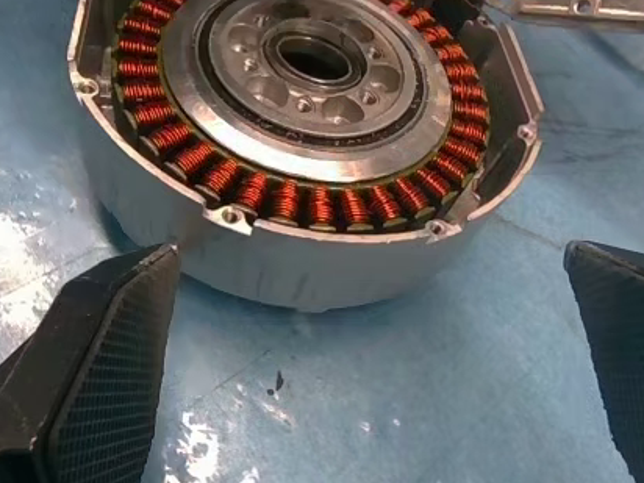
Q: Could you figure out which of the surface at x=407, y=168 and the surface at x=615, y=180 is farther away? Tell me briefly.
A: My answer is the surface at x=615, y=180.
Q: Which is at a greater distance from the camera, the surface at x=17, y=199 or the surface at x=66, y=369? Tell me briefly.
A: That would be the surface at x=17, y=199.
Q: Say the depth of the surface at x=0, y=252. Report lengths in cm. Tell me briefly.
A: Roughly 11.9 centimetres from the viewpoint.
Q: depth of the surface at x=122, y=304
Report lengths in cm. Tell me briefly.
A: 7.7 centimetres, roughly.
